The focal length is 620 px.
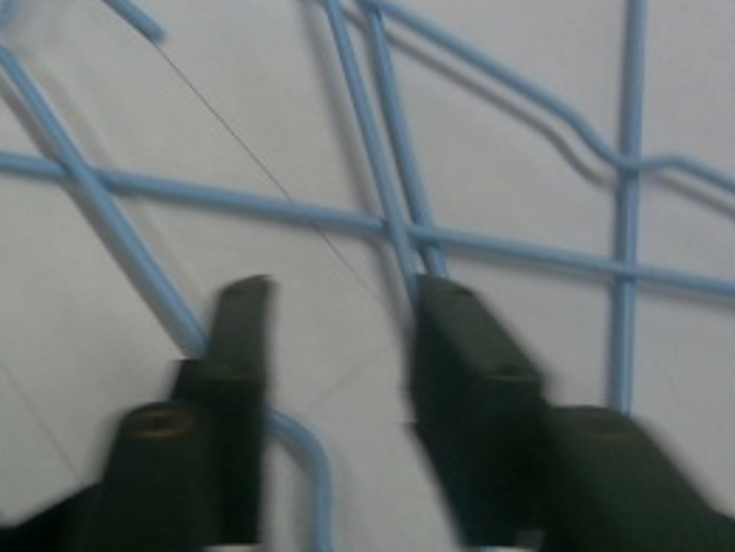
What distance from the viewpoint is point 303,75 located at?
197mm

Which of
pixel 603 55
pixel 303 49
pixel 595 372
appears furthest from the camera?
pixel 603 55

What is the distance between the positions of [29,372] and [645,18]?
0.23 meters

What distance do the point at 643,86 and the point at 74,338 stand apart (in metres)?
0.20

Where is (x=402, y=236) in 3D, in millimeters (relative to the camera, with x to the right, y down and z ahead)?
(9, -11, 181)

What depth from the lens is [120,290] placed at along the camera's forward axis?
0.530 ft

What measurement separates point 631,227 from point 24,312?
178 millimetres

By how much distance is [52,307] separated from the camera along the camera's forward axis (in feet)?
0.51

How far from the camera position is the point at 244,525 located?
3.01 inches

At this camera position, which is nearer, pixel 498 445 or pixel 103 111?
pixel 498 445

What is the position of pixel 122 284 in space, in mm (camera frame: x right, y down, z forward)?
(-68, 2, 162)

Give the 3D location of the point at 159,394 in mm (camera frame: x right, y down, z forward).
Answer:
(-54, 31, 154)

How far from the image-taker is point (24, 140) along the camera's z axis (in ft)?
0.56

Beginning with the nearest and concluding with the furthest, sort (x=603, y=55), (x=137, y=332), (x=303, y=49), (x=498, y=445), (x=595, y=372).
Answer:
(x=498, y=445), (x=137, y=332), (x=595, y=372), (x=303, y=49), (x=603, y=55)

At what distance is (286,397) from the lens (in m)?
0.16

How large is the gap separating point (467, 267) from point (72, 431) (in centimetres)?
11.8

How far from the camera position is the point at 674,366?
0.18 metres

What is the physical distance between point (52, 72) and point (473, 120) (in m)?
0.13

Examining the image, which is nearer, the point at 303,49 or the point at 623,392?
the point at 623,392

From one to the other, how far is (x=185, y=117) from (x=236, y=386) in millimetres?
132

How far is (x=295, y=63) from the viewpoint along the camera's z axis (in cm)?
19.8

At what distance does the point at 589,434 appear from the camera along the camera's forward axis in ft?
0.23

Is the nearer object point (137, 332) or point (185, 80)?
point (137, 332)
